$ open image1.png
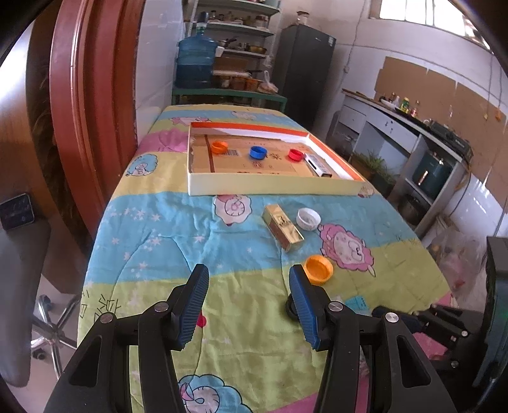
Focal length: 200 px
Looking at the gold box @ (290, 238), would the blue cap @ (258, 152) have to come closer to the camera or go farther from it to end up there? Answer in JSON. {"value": "closer"}
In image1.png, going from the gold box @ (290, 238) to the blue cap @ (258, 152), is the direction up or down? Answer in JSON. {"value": "up"}
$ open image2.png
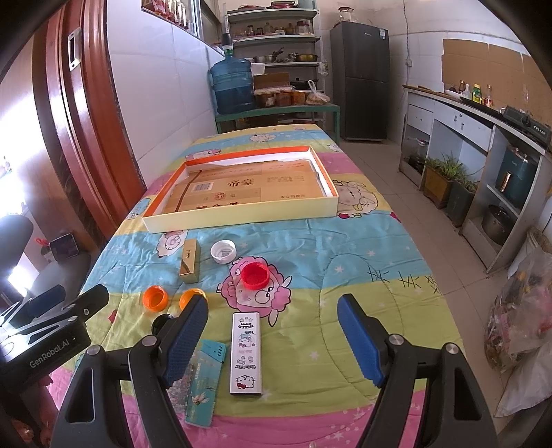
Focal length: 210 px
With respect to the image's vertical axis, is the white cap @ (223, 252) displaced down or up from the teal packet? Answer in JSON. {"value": "up"}
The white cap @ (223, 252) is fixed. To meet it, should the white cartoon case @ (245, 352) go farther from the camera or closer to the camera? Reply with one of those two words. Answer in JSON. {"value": "farther"}
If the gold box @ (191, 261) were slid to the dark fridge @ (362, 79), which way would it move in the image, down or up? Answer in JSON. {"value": "up"}
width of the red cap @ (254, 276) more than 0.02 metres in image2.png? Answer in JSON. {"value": true}
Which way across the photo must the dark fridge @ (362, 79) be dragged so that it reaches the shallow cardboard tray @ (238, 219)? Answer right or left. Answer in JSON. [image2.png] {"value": "left"}
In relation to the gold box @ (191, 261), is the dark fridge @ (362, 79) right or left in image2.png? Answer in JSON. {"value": "right"}
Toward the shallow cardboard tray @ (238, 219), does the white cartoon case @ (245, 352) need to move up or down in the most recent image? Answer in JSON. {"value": "up"}
